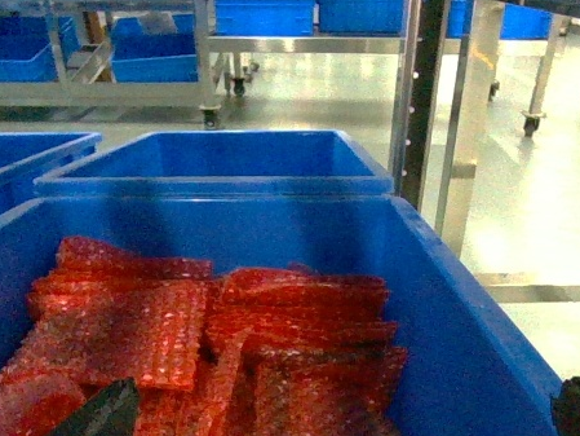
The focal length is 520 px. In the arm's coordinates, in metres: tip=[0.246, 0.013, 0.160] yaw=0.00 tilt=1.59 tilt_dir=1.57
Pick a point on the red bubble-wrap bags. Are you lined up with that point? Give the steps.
Red bubble-wrap bags: pixel (261, 382)
Going straight down, the gripper lands: below the picture
Gap right in the picture ≈ -0.036 m
Gap up in the picture ≈ 0.212 m
Picture right, in the arm's axes = (cos(yaw), sin(yaw)) = (cos(0.00), sin(0.00)) = (1.000, 0.000)
Picture up, in the arm's axes = (-sin(yaw), cos(yaw)) = (0.000, 1.000)
Move = gap right × picture right + gap up × picture up = -0.036 × (1.000, 0.000) + 0.212 × (0.000, 1.000) = (-0.036, 0.212) m
Goal = tip + move = (0.246, 0.013) + (-0.036, 0.212) = (0.210, 0.225) m
Length of the move = √((-0.036)² + 0.212²) = 0.215 m
Lined up (within 0.02 m)? 0.215 ≥ 0.02, so no
